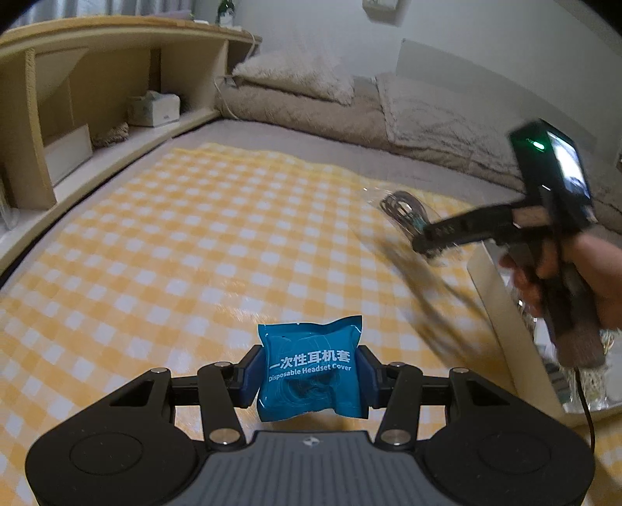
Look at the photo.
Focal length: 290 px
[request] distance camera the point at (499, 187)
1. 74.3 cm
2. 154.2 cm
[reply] 1. 74.3 cm
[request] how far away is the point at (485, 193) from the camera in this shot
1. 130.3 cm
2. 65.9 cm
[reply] 2. 65.9 cm
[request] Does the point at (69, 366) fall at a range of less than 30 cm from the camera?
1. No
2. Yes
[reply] 2. Yes
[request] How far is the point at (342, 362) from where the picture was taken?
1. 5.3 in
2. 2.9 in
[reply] 1. 5.3 in
